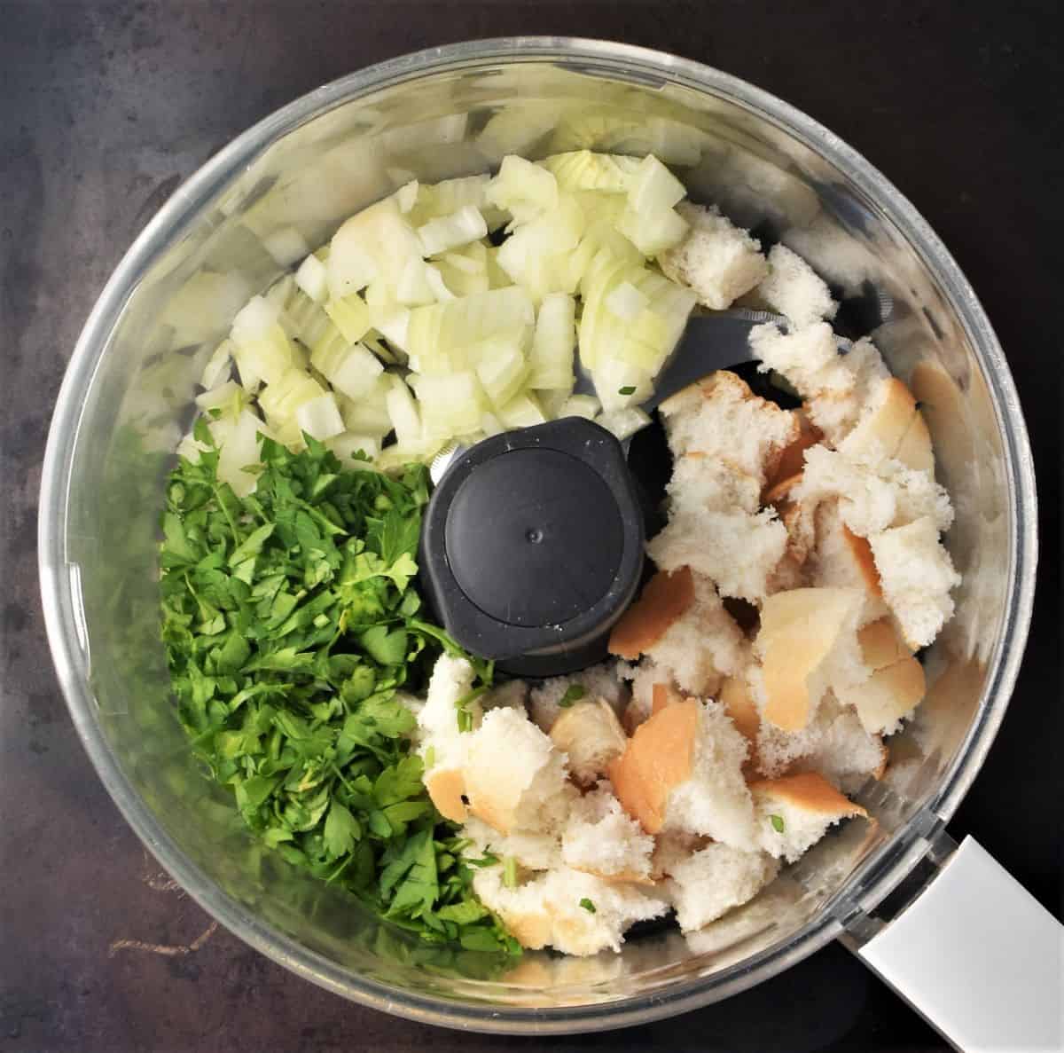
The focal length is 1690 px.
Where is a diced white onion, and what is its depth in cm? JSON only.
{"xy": [452, 231], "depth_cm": 34.3}
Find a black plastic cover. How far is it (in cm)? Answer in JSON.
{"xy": [535, 546], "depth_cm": 31.1}
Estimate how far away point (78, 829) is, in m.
0.357
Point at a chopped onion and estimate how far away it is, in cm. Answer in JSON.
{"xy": [553, 343], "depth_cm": 33.8}
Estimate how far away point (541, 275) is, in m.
0.339
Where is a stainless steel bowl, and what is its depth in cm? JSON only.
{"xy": [457, 142], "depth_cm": 34.6}
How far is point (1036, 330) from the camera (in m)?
0.360
